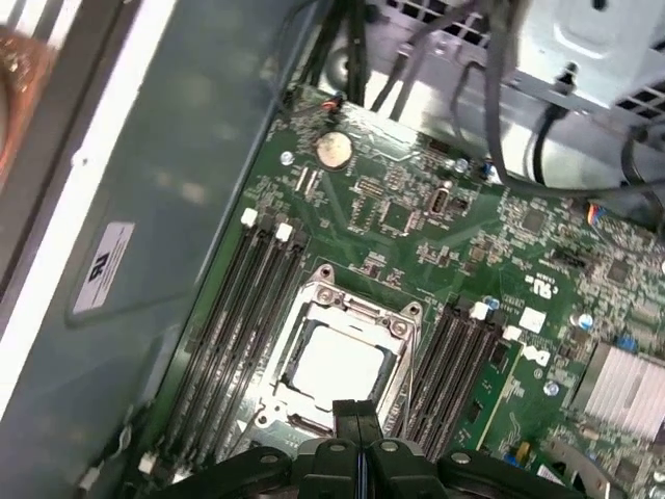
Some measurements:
Is the surface at (377, 245) less than 0.4 m from the camera? Format: JSON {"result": true}
What distance is the surface at (23, 396) from the camera at, in m? Format: JSON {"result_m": 0.114}
Guess how far the surface at (337, 326) is from the lens. Give it in m. Format: JSON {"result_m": 0.234}
Let me know the depth of the surface at (166, 171). Give it in m. Format: JSON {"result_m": 0.143}
Measure the straight-line distance from the surface at (337, 326) to the surface at (59, 204). Give it in m. Format: JSON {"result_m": 0.166}
The surface at (322, 225) or the surface at (59, 204), farther from camera? Format: JSON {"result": "surface at (322, 225)"}
